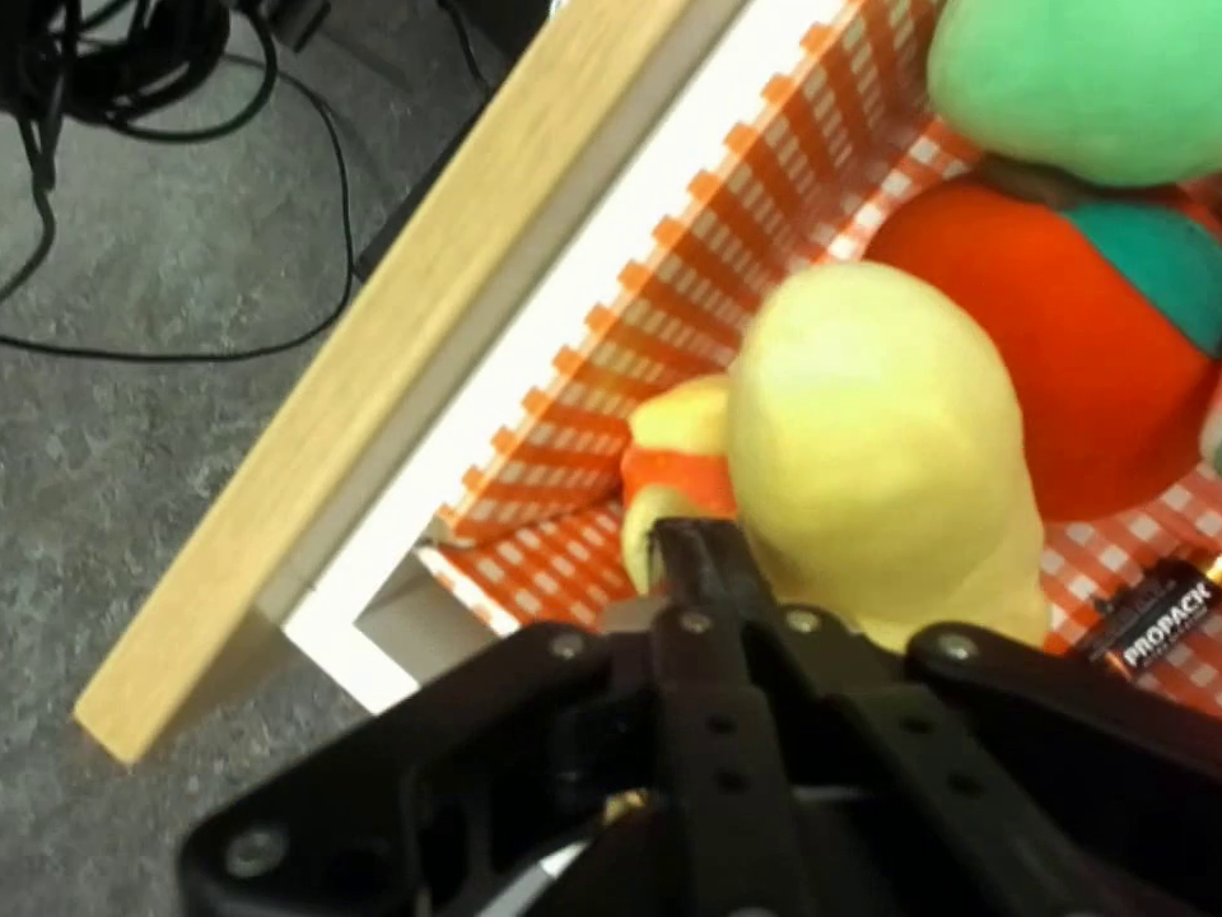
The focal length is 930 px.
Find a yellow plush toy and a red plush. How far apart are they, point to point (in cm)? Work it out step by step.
Yellow plush toy: at (871, 447), depth ≈ 15.3 cm
Red plush: at (1049, 357), depth ≈ 19.2 cm
Offset across the image ≈ 5.5 cm
Depth offset = 19.2 − 15.3 = 3.9 cm
Total distance = √(offset across the image² + depth offset²) = √(5.5² + 3.9²) = 6.7 cm
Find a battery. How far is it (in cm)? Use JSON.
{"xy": [1162, 623], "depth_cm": 25.5}
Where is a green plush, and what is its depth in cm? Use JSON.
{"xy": [1125, 89], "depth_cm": 16.7}
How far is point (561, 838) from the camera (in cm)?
12.0
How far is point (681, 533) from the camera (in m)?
0.158
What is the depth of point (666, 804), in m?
0.088
